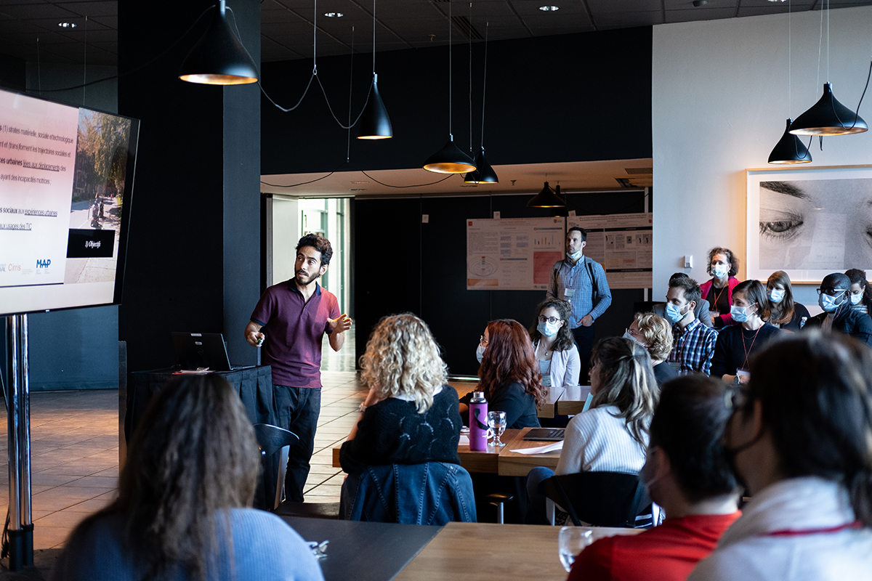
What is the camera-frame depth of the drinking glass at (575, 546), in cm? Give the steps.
Opposite edges: (567, 526), (567, 572)
Physical size parallel to the image plane ≈ 9.5 cm
Size in pixels = 572 - 526 = 46 px
Focal length ≈ 780 px
Depth = focal length · physical size / size in pixels = 780 · 9.5 / 46 = 161.1 cm
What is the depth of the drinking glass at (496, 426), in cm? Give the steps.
Opposite edges: (496, 411), (496, 446)
Physical size parallel to the image plane ≈ 15.9 cm
Size in pixels = 446 - 411 = 35 px
Depth = focal length · physical size / size in pixels = 780 · 15.9 / 35 = 354.3 cm
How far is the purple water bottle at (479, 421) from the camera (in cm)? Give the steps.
Opposite edges: (478, 391), (478, 450)
Physical size parallel to the image plane ≈ 26.0 cm
Size in pixels = 450 - 391 = 59 px
Depth = focal length · physical size / size in pixels = 780 · 26.0 / 59 = 343.7 cm
